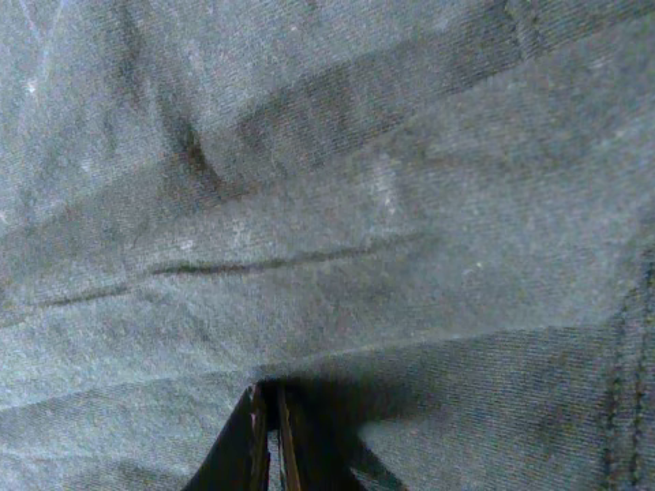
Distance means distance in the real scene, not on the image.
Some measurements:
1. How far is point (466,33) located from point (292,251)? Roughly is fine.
approx. 5 centimetres
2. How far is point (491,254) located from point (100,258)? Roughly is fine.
approx. 8 centimetres
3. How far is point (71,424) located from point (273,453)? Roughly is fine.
approx. 6 centimetres
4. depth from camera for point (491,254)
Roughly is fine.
approx. 7 centimetres
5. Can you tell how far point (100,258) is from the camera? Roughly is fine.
approx. 10 centimetres
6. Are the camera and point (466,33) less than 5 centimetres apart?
no
